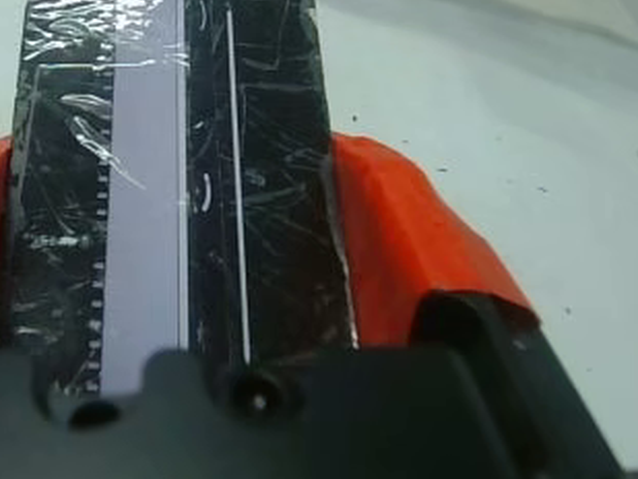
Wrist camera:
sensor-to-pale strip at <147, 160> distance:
11.0 cm.
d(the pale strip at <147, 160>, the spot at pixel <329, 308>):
4.2 cm.
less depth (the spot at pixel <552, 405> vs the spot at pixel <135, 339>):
The spot at pixel <552, 405>.
